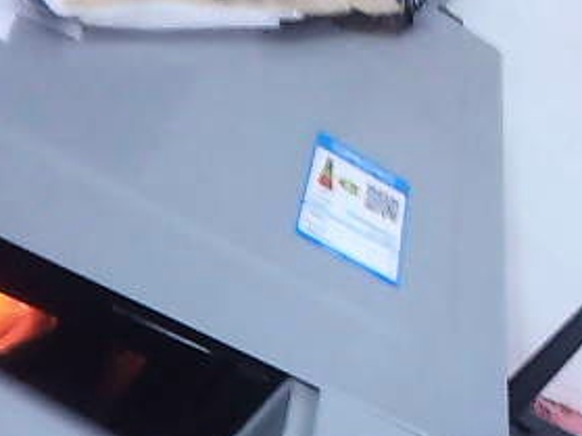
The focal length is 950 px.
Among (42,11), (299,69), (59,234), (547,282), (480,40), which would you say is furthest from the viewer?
(547,282)

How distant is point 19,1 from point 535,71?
380 mm

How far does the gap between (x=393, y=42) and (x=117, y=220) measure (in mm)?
214

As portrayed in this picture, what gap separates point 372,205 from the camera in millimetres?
374

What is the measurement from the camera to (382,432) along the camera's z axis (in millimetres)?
300

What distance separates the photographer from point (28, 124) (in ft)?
1.017

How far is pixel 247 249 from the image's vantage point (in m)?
0.322

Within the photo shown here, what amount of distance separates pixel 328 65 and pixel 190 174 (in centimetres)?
11.7

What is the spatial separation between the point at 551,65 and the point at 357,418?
391 millimetres

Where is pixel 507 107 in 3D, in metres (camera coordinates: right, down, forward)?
(0.148, -0.075, 0.646)

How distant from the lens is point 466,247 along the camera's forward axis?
38.9cm

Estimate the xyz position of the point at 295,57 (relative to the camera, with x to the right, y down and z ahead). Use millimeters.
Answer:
(2, -68, 415)

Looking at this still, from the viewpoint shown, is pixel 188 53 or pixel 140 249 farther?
pixel 188 53

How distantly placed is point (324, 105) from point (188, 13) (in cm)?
6.6

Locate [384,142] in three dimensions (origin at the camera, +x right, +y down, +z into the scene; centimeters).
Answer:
(4.0, -3.2, 40.9)

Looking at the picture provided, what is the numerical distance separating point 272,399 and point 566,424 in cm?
53.3

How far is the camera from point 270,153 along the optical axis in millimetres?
363

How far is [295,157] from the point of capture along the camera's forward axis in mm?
369

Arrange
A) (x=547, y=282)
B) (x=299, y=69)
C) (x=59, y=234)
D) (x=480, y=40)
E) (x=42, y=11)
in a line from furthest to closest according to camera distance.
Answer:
(x=547, y=282), (x=480, y=40), (x=299, y=69), (x=42, y=11), (x=59, y=234)

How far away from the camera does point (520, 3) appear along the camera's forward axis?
60.3cm

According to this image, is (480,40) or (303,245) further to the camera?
(480,40)

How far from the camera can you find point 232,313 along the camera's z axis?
0.300m

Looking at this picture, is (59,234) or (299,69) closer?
(59,234)
